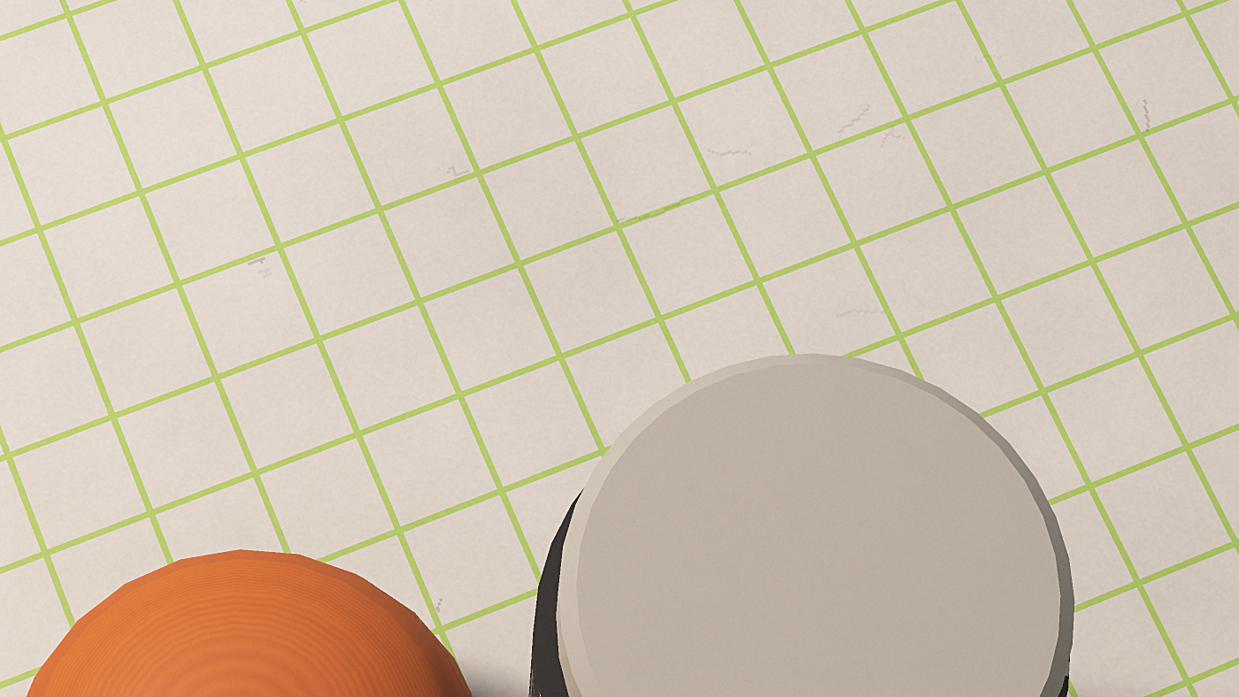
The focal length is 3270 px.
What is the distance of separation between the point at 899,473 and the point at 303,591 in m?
0.10

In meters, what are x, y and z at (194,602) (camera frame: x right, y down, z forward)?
(-0.058, 0.035, 0.445)

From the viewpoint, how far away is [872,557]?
0.38 metres

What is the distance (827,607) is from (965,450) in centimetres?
2.6

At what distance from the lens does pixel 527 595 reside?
50.8 centimetres

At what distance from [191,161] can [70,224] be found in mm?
22

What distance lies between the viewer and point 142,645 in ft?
1.45

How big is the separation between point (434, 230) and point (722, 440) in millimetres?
153

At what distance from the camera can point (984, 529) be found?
0.38 metres

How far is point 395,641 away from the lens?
0.45m

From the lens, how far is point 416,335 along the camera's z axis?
52.2 cm

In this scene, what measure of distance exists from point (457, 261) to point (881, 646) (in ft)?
0.55

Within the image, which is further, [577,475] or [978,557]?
[577,475]

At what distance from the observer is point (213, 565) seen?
45.4 centimetres

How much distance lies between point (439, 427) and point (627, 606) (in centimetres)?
14.4

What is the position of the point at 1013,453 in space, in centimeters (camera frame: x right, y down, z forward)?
(4.7, 1.2, 38.8)

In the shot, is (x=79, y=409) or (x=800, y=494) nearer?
(x=800, y=494)

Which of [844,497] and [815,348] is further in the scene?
[815,348]

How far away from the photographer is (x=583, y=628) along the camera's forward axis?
1.234ft

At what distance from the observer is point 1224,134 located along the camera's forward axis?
1.776 feet

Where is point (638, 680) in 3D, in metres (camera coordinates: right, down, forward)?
(0.002, 0.038, 0.374)
